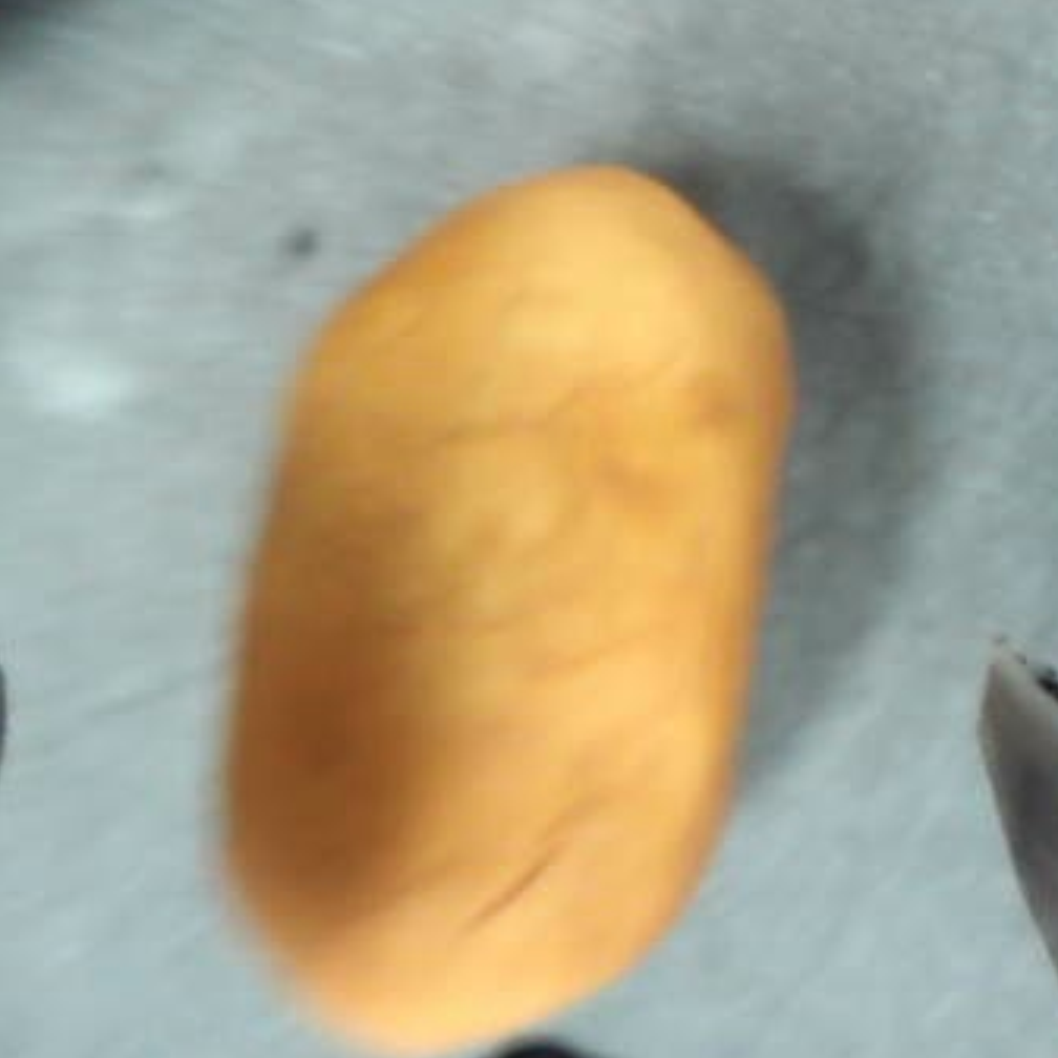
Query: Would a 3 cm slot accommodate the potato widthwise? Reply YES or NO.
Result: NO
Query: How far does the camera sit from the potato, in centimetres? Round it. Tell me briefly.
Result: It's 13 cm away.
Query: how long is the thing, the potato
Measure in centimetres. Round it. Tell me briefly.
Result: 9 cm.
